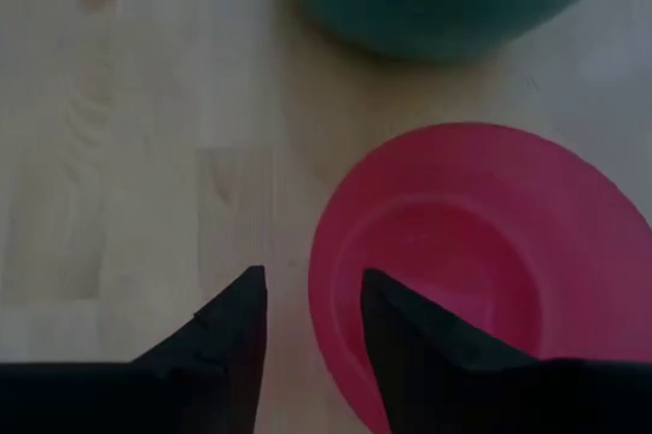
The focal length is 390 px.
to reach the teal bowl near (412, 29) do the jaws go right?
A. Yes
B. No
A
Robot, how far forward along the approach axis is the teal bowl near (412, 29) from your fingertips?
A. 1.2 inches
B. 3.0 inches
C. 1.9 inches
B
